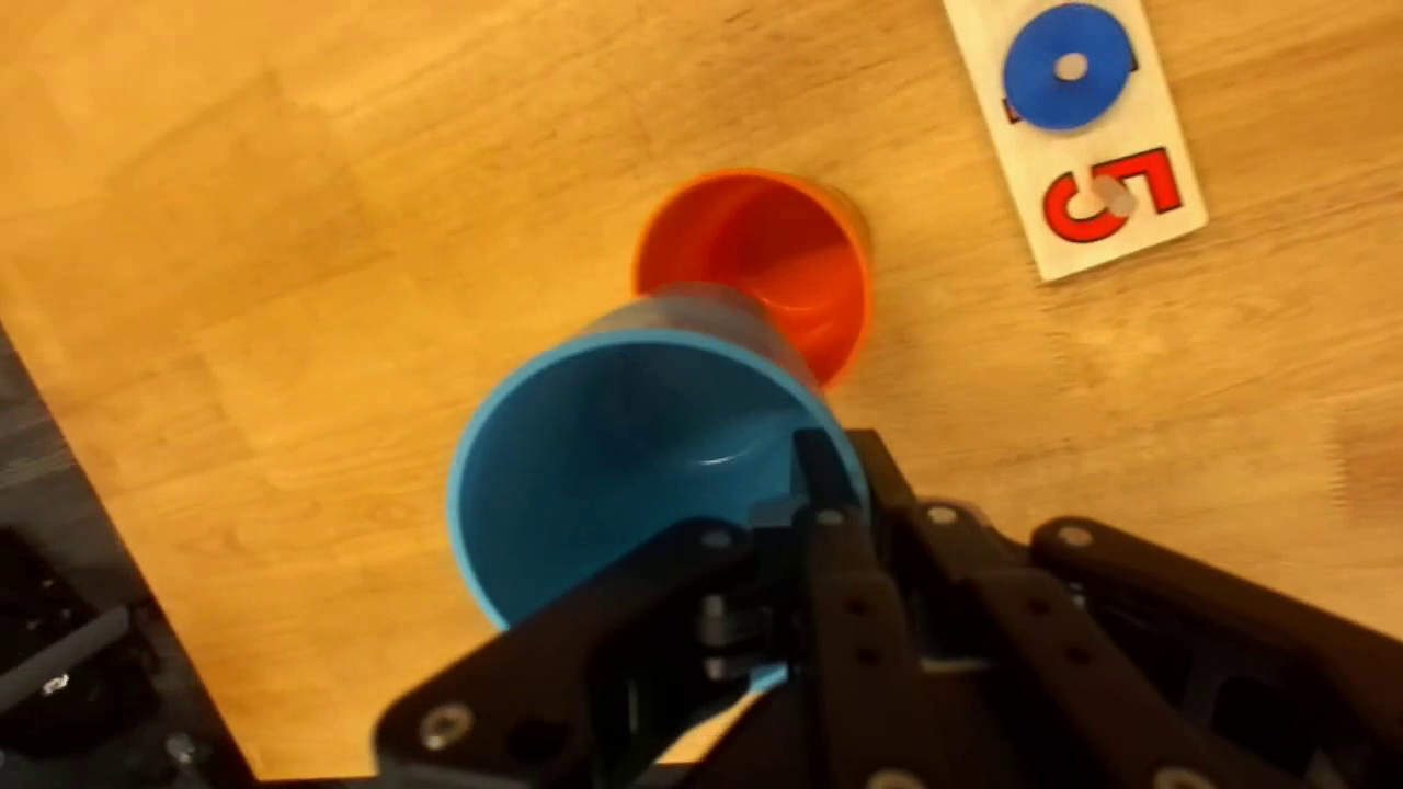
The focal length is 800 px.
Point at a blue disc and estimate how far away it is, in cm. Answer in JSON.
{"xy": [1059, 102], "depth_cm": 26.5}
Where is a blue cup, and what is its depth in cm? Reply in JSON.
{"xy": [630, 436], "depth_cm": 22.7}
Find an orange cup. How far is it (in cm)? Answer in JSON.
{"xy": [752, 231], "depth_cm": 30.8}
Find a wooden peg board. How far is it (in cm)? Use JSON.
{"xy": [1132, 149], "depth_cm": 27.1}
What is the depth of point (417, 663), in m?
0.488
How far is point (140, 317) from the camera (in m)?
0.460
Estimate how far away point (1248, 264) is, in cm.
28.3
